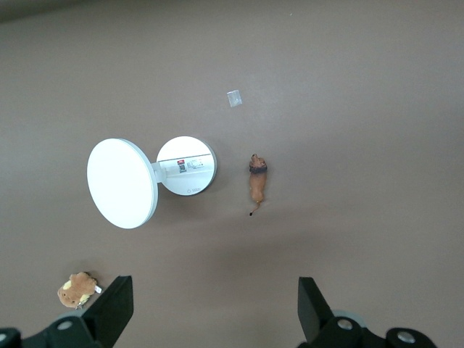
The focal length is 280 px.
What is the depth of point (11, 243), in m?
0.633
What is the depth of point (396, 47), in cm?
52.7
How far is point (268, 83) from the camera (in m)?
0.553
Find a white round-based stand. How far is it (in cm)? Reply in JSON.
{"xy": [187, 165], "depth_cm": 55.6}
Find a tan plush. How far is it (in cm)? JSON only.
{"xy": [76, 288], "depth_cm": 60.1}
